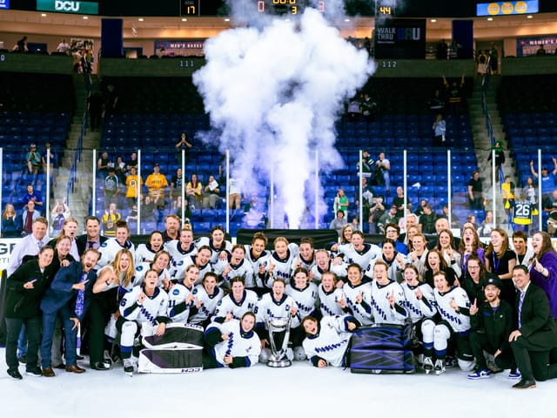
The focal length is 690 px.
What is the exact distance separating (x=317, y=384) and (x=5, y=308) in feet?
9.67

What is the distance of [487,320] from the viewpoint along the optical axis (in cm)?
639

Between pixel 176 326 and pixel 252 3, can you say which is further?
pixel 252 3

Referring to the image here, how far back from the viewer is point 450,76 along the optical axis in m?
22.3

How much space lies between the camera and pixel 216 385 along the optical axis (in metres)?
6.21

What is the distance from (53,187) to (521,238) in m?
10.2

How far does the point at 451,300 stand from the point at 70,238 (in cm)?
382

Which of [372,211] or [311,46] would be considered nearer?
[372,211]

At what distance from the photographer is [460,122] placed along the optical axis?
2082 cm

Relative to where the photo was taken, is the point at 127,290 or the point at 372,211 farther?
the point at 372,211

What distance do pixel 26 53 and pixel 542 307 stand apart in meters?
19.8

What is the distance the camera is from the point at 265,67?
19.3m

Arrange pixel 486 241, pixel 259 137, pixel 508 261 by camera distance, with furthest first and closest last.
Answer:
1. pixel 259 137
2. pixel 486 241
3. pixel 508 261

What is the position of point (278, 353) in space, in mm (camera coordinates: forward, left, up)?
(6986, -5, -1458)

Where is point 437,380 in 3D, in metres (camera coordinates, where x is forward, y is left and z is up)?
(6.37, -1.46, -1.58)

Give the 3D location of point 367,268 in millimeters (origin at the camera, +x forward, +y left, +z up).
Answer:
(7915, -1020, -681)

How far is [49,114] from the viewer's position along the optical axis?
2089 centimetres

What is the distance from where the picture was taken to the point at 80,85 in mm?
22539

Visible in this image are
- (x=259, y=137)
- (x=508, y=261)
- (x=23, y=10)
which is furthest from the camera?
(x=23, y=10)

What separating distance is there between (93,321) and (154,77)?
54.8ft

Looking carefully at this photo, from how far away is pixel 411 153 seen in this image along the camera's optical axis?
14463mm

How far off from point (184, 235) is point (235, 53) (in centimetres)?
1325

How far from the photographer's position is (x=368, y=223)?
546 inches
